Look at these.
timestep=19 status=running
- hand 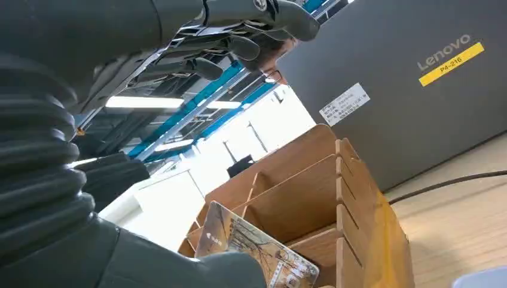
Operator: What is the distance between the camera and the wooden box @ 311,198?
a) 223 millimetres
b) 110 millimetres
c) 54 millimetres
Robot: a
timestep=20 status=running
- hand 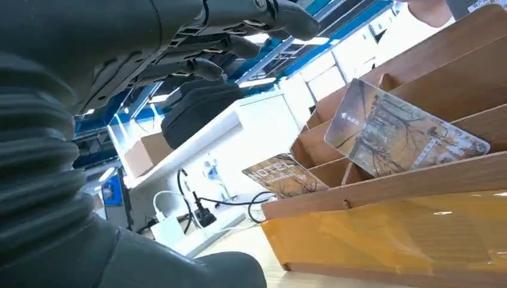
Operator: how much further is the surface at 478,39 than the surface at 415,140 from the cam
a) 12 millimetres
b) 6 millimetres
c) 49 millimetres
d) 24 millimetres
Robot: c
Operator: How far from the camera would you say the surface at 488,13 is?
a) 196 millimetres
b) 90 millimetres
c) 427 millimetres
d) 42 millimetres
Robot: a
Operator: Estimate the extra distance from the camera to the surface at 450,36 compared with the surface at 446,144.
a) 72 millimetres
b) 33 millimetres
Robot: a
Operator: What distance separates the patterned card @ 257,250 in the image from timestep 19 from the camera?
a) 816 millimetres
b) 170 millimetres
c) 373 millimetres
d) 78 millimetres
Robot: b
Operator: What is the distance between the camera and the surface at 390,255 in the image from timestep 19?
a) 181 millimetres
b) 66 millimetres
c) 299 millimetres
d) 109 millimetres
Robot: a
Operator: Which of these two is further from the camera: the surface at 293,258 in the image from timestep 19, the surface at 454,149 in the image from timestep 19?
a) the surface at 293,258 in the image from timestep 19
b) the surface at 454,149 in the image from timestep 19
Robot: b
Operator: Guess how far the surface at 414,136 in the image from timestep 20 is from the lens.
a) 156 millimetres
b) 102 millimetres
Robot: a
